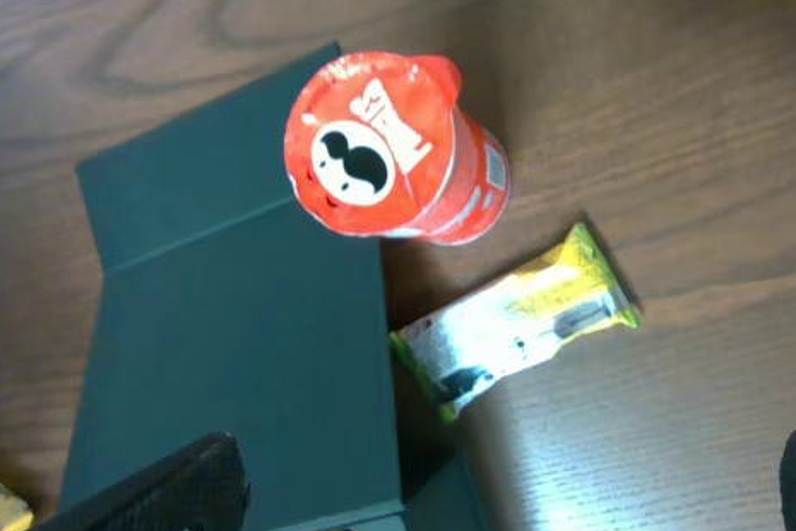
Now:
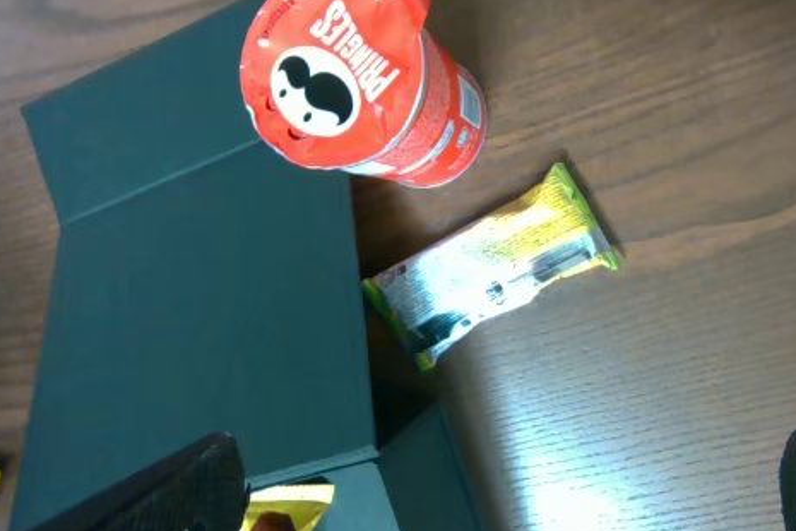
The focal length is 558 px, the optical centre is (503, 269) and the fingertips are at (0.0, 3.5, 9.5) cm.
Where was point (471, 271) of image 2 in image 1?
[494, 326]
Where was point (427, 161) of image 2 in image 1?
[454, 223]
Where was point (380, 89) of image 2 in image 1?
[414, 162]
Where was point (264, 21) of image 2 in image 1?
[307, 99]
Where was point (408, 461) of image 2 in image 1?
[431, 513]
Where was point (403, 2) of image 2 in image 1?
[436, 84]
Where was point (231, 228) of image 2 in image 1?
[268, 282]
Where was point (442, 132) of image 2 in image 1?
[469, 198]
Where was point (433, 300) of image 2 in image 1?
[457, 354]
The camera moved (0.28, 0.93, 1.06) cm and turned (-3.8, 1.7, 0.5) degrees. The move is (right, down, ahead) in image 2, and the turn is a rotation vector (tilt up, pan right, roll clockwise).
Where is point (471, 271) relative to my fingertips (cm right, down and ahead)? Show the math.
In image 1: (494, 326)
Lens distortion: small
Corrected for the turn = (494, 326) rotated by (3.8, -1.7, -0.5) degrees = (478, 289)
Parallax in y = 289 - 271 = 18 px
Pixels from centre = 289 - 269 = 20 px
Depth = (focal length * move down - pixels from centre * move ahead) / parallax = (558 * 0.93 - 20 * 1.06) / 18 = (518.94 - 21.2) / 18 = 497.74 / 18 = 27.7 cm
Right of the camera = (x - centre x) * depth / focal length = (471 - 503) * 27.7 / 558 = -1.6 cm
Down from the camera = (y - centre y) * depth / focal length = (271 - 269) * 27.7 / 558 = 0.1 cm
From the fingertips = (right, down, depth) - fingertips = (-1.6, 0.1, 27.7) - (0.0, 3.5, 9.5) = (-1.6, -3.4, 18.2) cm
Between the fingers? no
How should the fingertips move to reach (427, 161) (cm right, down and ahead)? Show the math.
In image 1: (454, 223)
Lens distortion: small
Corrected for the turn = (454, 223) rotated by (3.8, -1.7, -0.5) degrees = (436, 186)
Parallax in y = 186 - 161 = 25 px
Pixels from centre = 186 - 269 = -83 px
Depth = (focal length * move down - pixels from centre * move ahead) / parallax = (558 * 0.93 - (-83) * 1.06) / 25 = (518.94 - (-87.98)) / 25 = 606.92 / 25 = 24.3 cm
Right of the camera = (x - centre x) * depth / focal length = (427 - 503) * 24.3 / 558 = -3.3 cm
Down from the camera = (y - centre y) * depth / focal length = (161 - 269) * 24.3 / 558 = -4.7 cm
From the fingertips = (right, down, depth) - fingertips = (-3.3, -4.7, 24.3) - (0.0, 3.5, 9.5) = (-3.3, -8.2, 14.8) cm
Between the fingers? no
